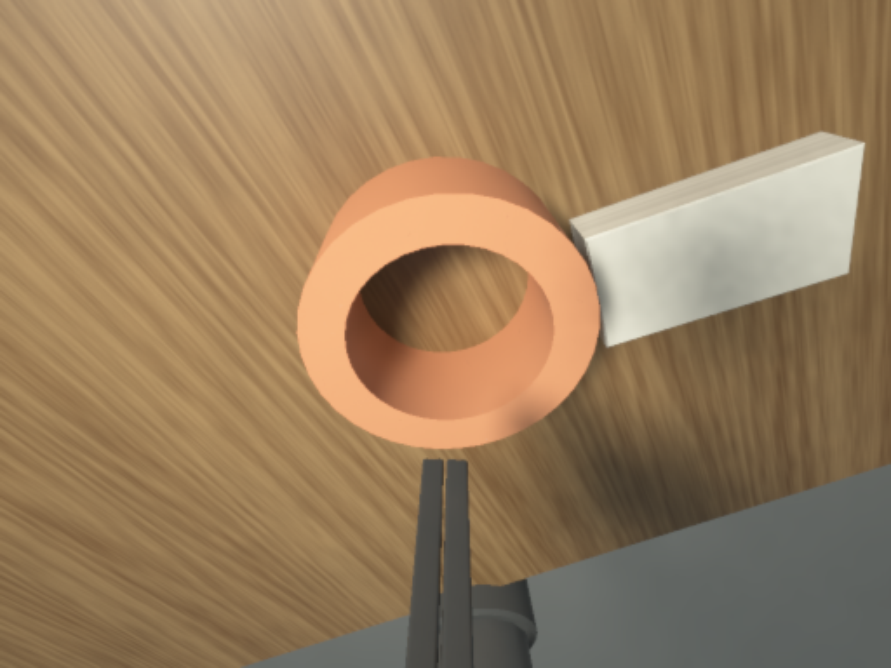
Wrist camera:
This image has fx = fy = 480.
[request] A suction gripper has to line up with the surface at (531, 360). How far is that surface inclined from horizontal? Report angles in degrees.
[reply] 90°.
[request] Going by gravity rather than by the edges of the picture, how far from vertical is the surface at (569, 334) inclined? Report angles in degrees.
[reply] 90°.
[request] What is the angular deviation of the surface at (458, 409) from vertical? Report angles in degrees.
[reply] 1°.
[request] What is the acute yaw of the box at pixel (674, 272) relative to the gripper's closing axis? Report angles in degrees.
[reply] 21°.
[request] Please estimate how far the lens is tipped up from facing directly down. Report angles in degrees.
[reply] 33°.
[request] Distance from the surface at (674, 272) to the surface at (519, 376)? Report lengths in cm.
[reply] 7 centimetres.
